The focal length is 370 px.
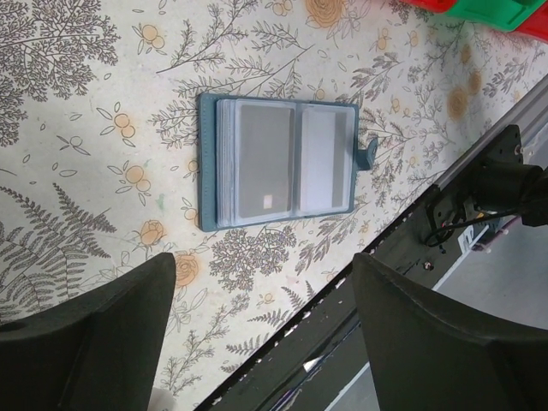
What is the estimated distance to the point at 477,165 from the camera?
46.1 centimetres

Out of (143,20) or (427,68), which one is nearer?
(143,20)

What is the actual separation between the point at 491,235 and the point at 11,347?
58.6 centimetres

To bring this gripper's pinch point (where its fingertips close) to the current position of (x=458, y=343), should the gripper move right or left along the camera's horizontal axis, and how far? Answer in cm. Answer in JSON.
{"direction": "right", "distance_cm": 3.8}

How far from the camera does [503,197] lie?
430mm

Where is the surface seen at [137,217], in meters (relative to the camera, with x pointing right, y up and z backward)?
(-0.097, -0.008, -0.260)

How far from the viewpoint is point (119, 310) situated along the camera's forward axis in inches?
3.60

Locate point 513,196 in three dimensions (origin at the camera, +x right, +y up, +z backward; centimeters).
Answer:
(27.3, 1.0, -42.0)

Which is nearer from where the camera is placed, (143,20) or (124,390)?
(124,390)

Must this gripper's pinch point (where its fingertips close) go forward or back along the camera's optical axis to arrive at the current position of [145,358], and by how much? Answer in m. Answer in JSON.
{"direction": "back", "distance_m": 0.038}

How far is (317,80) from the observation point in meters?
0.32

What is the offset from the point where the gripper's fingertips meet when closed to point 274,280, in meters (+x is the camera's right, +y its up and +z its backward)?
(0.004, -0.048, -0.188)

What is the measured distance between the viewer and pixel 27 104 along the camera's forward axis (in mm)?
215

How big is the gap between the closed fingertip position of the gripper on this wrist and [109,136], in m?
0.15

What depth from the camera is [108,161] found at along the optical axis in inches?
9.60

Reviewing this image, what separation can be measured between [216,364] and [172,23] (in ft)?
0.90

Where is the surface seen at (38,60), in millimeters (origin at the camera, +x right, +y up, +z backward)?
(-138, 85, -214)

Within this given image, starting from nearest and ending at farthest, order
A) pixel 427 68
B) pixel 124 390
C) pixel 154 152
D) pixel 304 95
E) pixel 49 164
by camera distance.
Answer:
pixel 124 390 → pixel 49 164 → pixel 154 152 → pixel 304 95 → pixel 427 68

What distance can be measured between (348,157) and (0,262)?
0.28 meters

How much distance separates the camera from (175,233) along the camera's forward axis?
0.912 feet

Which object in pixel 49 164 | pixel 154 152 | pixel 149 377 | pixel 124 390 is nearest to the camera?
pixel 124 390

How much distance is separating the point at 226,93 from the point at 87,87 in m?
0.10

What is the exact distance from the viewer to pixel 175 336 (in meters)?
0.29

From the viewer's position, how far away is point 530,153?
0.55 meters

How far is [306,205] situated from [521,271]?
484mm

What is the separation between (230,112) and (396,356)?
0.21 m
